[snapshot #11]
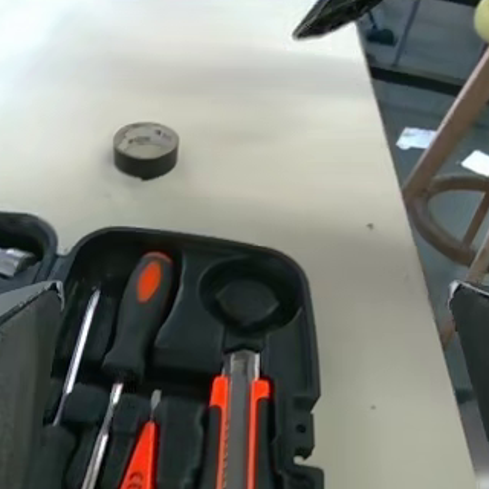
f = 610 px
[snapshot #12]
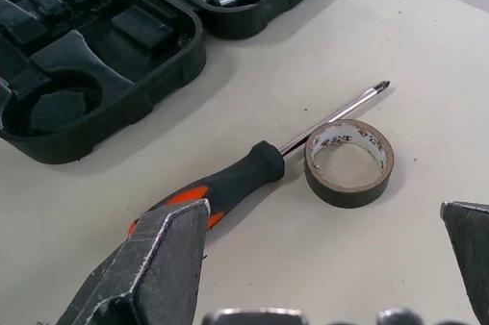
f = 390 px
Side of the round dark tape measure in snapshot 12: right.
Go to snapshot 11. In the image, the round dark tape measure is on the left.
